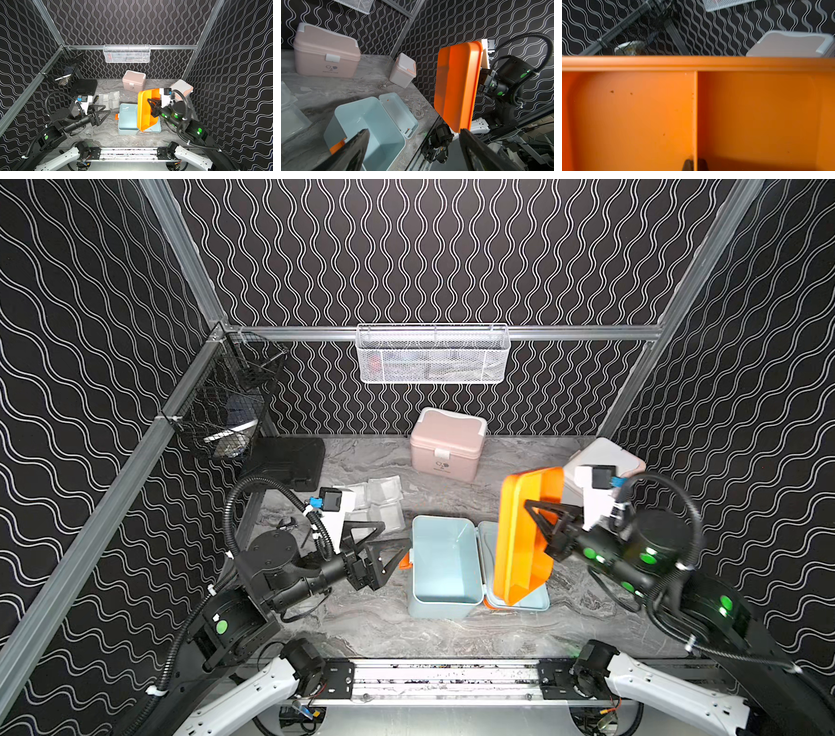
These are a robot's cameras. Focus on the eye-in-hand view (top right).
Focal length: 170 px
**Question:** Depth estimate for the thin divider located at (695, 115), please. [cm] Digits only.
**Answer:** 9.6

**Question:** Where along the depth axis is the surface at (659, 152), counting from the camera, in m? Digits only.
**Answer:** 0.111

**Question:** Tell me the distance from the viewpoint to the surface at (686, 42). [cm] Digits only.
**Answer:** 99.5

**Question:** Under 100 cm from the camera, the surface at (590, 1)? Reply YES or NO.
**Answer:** YES.

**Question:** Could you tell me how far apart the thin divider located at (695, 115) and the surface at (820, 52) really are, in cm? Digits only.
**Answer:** 46.5

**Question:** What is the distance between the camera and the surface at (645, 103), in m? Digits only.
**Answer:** 0.104

